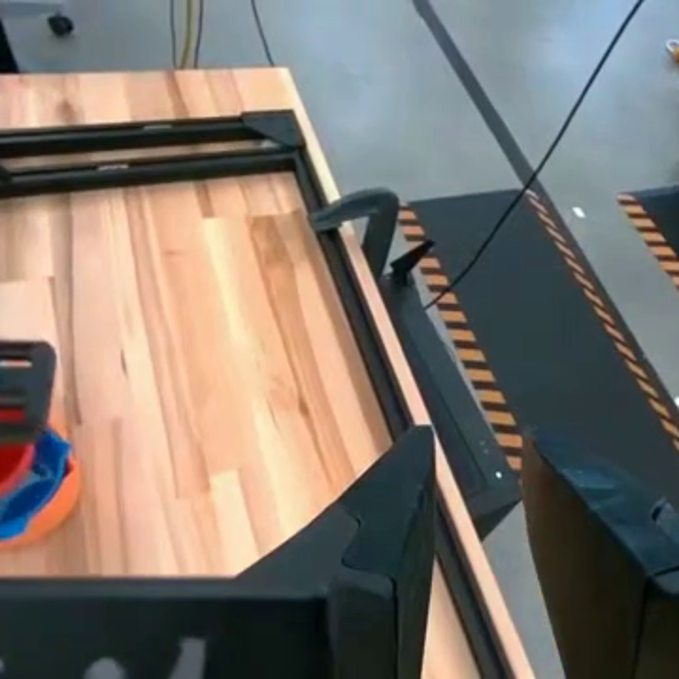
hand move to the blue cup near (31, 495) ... Left 27.2 centimetres, down 17.9 centimetres, forward 24.3 centimetres
